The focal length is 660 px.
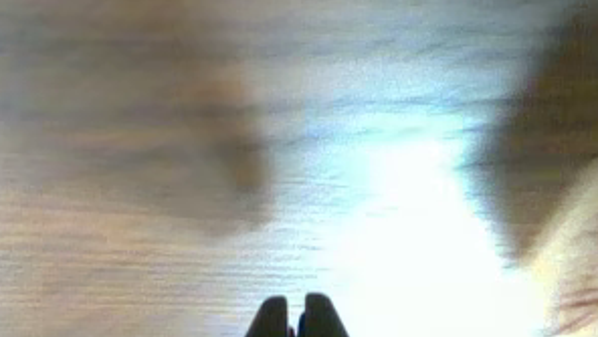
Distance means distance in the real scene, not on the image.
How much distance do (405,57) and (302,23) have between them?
1.6cm

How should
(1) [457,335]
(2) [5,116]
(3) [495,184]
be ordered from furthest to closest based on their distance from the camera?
(1) [457,335] → (3) [495,184] → (2) [5,116]

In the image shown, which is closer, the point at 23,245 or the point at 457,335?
the point at 23,245

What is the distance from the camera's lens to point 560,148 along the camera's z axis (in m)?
0.103

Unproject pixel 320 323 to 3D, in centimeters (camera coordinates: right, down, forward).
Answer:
(0.3, 1.9, 8.4)

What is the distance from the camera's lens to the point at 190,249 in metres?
0.105

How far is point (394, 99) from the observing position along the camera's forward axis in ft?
0.303

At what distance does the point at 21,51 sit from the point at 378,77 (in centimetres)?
4.6

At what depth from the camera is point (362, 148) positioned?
0.097 m

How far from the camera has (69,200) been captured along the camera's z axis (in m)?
0.095

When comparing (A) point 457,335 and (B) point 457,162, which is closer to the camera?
(B) point 457,162

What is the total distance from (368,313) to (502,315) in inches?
1.07

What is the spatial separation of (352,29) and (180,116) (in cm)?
2.6

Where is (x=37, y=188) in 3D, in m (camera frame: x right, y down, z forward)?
(-0.037, 0.003, 0.093)

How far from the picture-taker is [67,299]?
4.26 inches

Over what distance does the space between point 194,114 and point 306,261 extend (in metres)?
0.035

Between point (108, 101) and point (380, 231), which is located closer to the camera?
point (108, 101)

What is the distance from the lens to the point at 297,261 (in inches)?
4.35

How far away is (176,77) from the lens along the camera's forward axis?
3.35 inches

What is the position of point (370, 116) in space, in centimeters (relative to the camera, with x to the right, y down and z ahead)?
(1.0, -0.8, 9.4)

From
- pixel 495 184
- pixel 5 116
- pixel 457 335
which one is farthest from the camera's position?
pixel 457 335

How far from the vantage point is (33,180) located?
92mm
